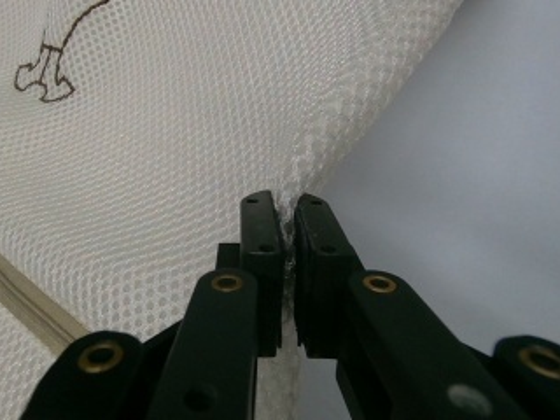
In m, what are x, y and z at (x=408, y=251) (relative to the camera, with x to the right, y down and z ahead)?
(0.047, 0.015, 0.144)

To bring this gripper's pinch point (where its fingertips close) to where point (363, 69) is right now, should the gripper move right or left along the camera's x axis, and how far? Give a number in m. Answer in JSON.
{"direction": "right", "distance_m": 0.024}

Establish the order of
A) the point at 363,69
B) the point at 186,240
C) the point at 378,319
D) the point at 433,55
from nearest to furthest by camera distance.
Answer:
the point at 378,319
the point at 363,69
the point at 186,240
the point at 433,55

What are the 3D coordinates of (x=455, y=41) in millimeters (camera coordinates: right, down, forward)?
(80, -78, 181)

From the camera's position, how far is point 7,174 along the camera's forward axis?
0.174 m

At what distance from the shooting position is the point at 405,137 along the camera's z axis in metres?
0.164

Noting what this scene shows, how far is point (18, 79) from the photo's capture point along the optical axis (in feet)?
0.635

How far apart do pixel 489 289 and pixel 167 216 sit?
12.3cm

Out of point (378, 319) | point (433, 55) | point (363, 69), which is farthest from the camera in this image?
point (433, 55)

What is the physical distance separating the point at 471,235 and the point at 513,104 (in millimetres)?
63

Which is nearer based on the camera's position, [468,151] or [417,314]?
[417,314]

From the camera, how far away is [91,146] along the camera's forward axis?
17.5 cm

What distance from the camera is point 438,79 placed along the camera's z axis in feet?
0.571

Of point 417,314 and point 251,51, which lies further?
point 251,51

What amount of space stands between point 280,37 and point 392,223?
9.0cm

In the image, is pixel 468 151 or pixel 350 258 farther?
pixel 468 151

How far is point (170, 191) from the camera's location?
0.160 m

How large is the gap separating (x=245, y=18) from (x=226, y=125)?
0.054 meters

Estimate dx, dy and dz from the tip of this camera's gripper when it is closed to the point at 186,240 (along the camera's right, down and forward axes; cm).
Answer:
(-3.6, 0.5, 3.3)

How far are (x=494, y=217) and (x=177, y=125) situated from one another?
0.133 metres

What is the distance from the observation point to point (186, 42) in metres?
0.177

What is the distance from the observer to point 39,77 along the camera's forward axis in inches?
7.49

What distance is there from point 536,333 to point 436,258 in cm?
3.7

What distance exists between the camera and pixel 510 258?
0.457ft

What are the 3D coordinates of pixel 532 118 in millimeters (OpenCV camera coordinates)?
(101, -37, 161)

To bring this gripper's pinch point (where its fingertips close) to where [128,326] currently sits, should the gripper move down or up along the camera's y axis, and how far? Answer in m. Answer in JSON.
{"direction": "down", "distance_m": 0.032}

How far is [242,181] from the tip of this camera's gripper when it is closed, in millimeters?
45
